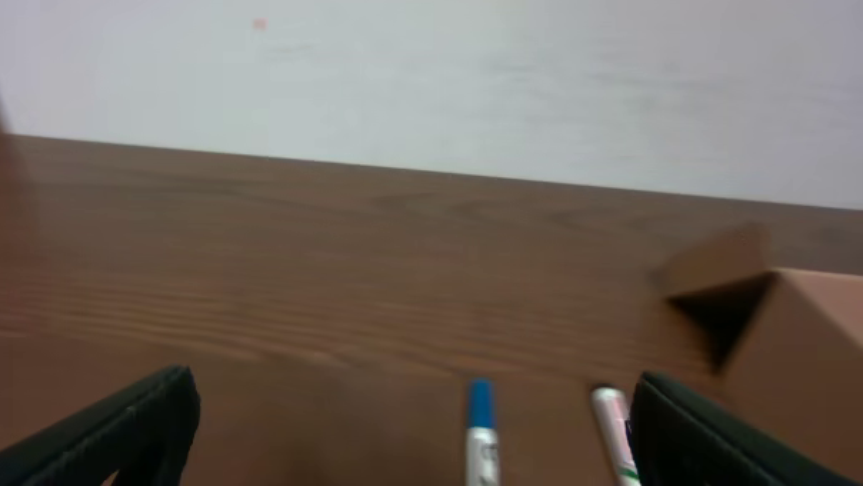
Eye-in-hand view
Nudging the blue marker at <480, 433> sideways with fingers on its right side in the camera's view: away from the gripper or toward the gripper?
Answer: Toward the gripper
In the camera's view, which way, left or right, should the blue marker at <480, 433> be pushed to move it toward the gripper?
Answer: Left
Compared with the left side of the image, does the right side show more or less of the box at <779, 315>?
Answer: More
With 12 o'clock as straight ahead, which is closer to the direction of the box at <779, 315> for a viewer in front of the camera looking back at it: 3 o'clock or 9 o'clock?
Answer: 9 o'clock
